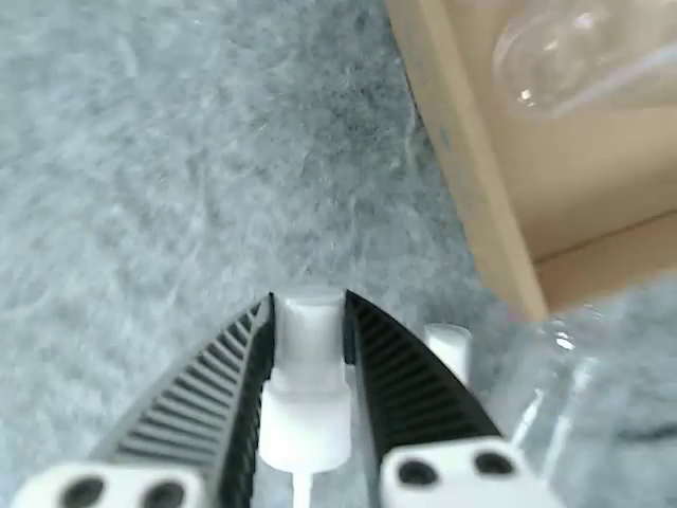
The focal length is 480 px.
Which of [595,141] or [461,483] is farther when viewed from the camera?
[595,141]

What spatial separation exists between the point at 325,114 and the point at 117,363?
0.130m

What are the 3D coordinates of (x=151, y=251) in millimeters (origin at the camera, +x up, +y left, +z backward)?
(2, 73, -188)

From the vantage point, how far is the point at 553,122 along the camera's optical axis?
0.178m

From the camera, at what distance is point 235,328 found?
0.118 meters

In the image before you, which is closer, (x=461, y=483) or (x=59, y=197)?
(x=461, y=483)

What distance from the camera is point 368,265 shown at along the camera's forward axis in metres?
0.186

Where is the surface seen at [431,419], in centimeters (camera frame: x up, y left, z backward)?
(-3.0, -1.7, -8.9)

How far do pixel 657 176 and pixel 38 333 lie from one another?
9.86 inches

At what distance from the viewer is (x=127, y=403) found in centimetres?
20.0

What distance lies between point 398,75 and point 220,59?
6.4cm

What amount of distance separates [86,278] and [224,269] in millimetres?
56

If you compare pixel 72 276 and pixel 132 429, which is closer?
pixel 132 429

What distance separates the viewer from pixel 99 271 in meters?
0.190

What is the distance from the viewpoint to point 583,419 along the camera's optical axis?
194 millimetres

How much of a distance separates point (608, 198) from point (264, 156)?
0.429 feet

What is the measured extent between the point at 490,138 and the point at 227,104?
0.098m

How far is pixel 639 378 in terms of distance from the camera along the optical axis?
0.191 meters

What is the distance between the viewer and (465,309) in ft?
0.617

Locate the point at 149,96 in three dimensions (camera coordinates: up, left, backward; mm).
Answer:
(59, 69, -177)

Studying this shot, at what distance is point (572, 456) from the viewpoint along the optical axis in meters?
0.198
